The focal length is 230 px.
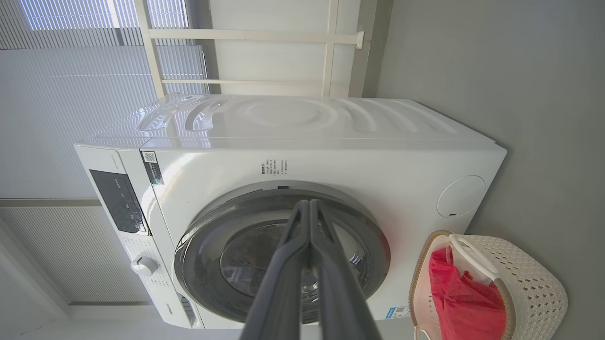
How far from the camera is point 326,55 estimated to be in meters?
1.02

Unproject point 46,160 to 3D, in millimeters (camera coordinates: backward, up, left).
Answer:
(-1184, 37, 1384)

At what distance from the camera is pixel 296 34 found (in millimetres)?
984

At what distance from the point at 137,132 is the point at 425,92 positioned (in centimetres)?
73.7

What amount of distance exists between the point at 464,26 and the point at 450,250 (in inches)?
20.06

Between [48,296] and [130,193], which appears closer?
[130,193]

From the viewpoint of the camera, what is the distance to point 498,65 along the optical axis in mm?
446

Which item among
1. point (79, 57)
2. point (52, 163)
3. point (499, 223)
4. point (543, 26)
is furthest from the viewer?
point (52, 163)

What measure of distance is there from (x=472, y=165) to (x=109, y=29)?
1.38 metres

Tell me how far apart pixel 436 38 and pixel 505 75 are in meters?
0.27

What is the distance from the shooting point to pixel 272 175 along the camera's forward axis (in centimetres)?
40.4

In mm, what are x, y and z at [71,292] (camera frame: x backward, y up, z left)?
(-1636, -939, 1738)

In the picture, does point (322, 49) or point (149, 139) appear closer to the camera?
point (149, 139)

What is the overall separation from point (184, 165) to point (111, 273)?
1813 mm

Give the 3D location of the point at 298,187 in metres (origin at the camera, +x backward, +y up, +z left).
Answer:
(-0.392, -0.034, 0.006)

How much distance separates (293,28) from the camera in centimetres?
98.2

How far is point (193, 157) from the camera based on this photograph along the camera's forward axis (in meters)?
0.38

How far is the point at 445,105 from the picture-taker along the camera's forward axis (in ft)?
1.97

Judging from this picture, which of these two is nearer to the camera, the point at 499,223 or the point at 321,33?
the point at 499,223

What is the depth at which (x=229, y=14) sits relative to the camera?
3.081 feet

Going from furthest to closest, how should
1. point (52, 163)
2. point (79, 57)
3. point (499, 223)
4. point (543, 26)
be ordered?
1. point (52, 163)
2. point (79, 57)
3. point (499, 223)
4. point (543, 26)

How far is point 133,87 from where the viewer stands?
105.6 cm

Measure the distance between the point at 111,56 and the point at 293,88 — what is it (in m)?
0.82
